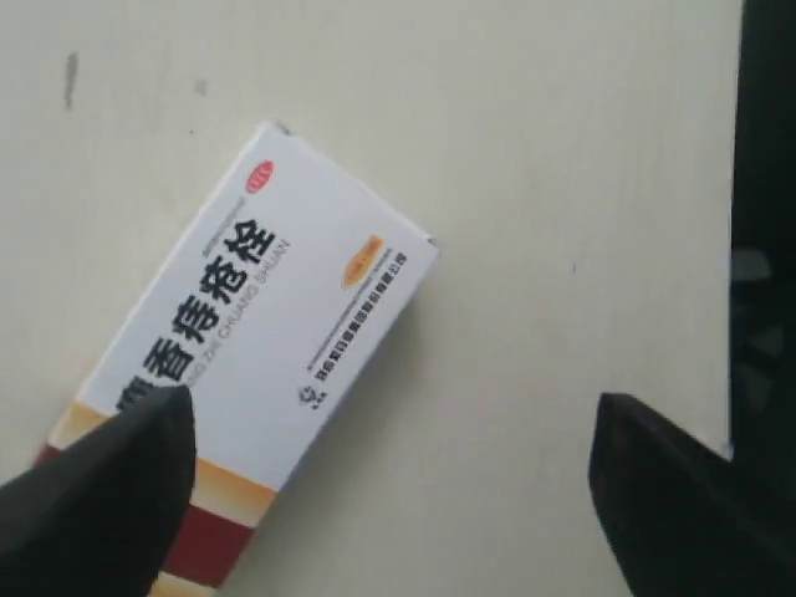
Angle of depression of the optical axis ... 67°
